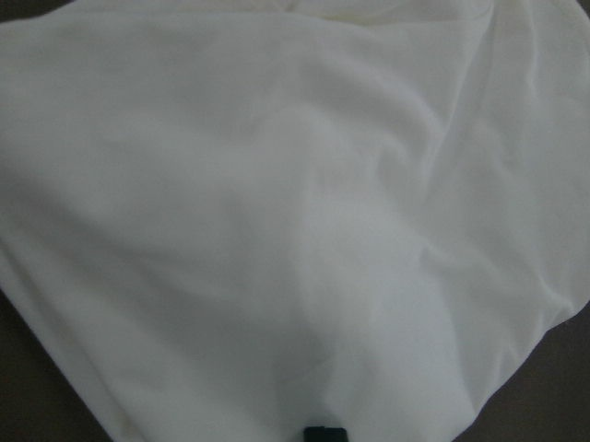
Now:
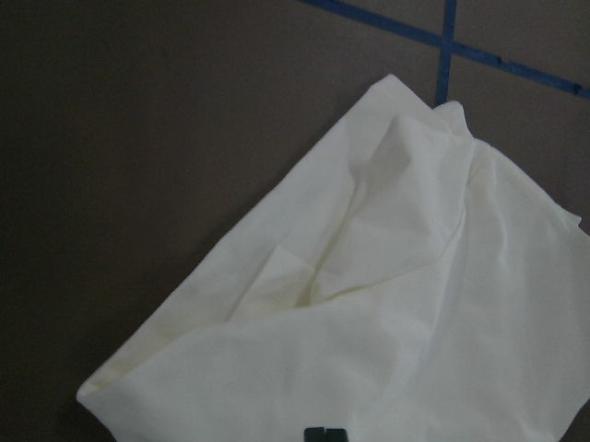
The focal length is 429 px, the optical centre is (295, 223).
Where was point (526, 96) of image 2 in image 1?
out of view
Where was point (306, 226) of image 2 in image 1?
out of view
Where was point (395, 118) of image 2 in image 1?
out of view
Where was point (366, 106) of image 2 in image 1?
out of view
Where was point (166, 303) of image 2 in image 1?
out of view
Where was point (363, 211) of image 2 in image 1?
out of view
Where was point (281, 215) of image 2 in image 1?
out of view
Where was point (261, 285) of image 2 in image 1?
out of view
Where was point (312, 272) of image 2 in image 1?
out of view
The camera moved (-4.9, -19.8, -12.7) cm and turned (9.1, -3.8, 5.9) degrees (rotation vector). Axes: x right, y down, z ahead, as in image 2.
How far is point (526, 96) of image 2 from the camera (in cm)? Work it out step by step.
In image 1: out of view, so can't triangulate
Depth by eye ≈ 36.3 cm
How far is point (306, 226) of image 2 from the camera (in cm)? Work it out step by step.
In image 1: out of view, so can't triangulate
Depth by eye ≈ 27.0 cm
